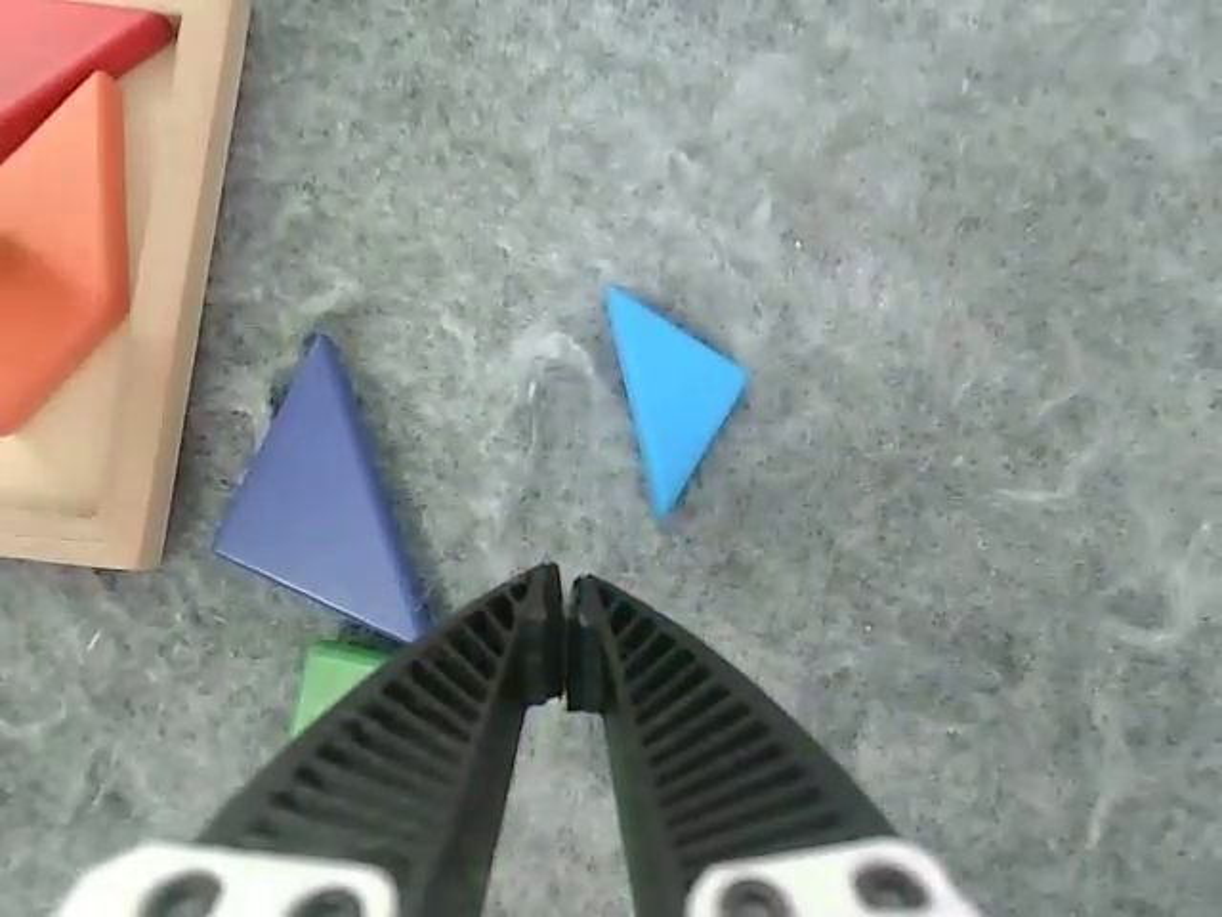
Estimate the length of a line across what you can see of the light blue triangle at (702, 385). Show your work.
Physical span ~ 2.5 cm
Edge pixels: (628, 403), (747, 375)
Span in the image = sqrt((747 - 628)**2 + (403 - 375)**2) = 122 px
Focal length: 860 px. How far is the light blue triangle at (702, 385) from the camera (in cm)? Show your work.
Depth = focal length * physical span / span in the image = 860 * 2.5 / 122 = 17.6 cm
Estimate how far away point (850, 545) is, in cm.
18.2
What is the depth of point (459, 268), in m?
0.18
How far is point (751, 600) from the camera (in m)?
0.18
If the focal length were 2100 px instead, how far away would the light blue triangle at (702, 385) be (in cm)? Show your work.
Depth = focal length * physical span / span in the image = 2100 * 2.5 / 122 = 43.0 cm
